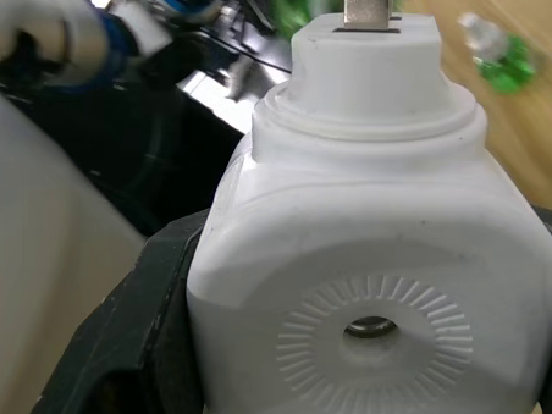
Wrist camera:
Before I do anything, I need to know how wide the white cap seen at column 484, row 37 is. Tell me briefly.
Best guess: 2.7 cm.
